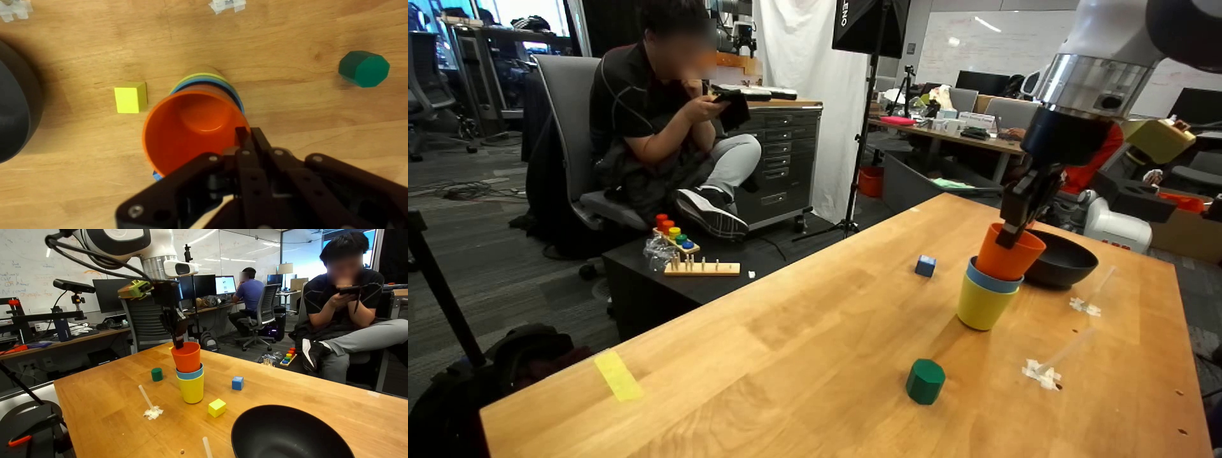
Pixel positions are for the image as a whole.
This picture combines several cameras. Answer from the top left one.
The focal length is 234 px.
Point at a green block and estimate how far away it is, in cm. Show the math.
Position in the image: (365, 69)
Edges: (357, 86), (369, 51)
Size in the image = √((369 - 357)² + (86 - 51)²) = 37 px
True size ≈ 4.1 cm
Depth = focal length × true size / size in the image = 234 × 4.1 / 37 = 25.9 cm
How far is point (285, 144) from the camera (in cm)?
35.5
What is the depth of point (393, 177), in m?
0.383
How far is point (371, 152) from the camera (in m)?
0.363
